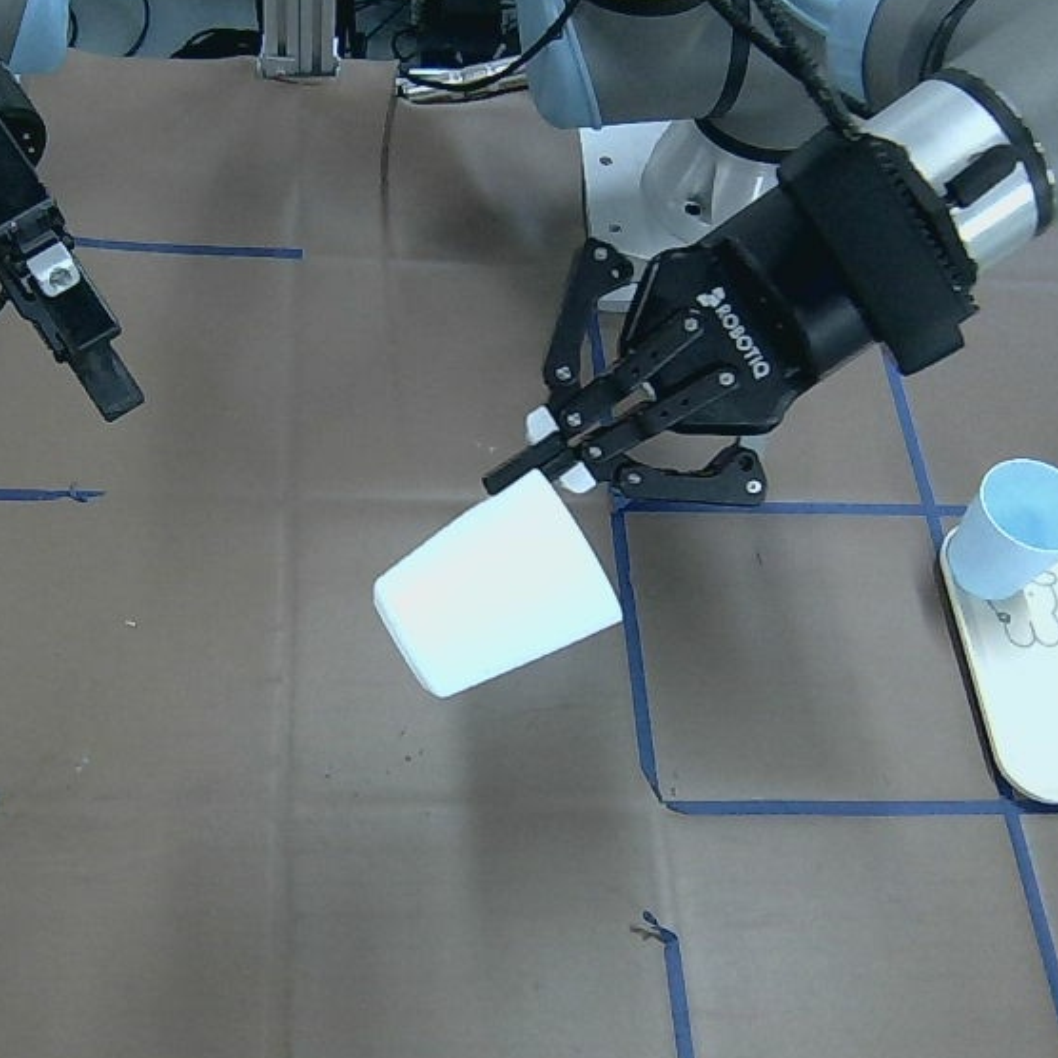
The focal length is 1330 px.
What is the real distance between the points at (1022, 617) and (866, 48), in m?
0.495
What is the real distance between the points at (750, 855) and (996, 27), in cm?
51.1
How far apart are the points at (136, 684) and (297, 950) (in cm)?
21.5
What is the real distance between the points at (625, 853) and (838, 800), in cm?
15.1
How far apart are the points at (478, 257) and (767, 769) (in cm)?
48.5
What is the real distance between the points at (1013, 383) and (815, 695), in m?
0.349
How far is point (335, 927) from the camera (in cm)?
81.5
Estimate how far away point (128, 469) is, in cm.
98.2
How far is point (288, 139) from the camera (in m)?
1.150
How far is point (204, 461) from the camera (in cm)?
98.8
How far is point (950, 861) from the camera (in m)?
0.860
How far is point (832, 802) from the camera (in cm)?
87.5
